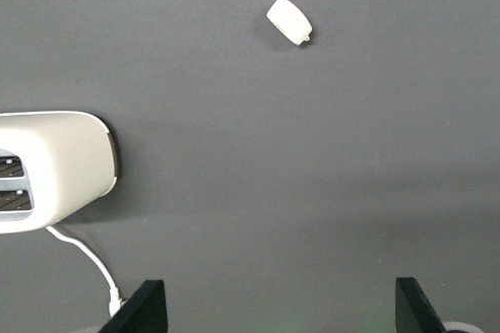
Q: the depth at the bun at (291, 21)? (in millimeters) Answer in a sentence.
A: The distance between the lens and the bun at (291, 21) is 535 millimeters.
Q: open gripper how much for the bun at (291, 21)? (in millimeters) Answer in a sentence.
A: The real-world width of the bun at (291, 21) is close to 40 millimeters.
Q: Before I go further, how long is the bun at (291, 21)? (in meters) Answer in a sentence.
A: End to end, the bun at (291, 21) spans about 0.068 meters.
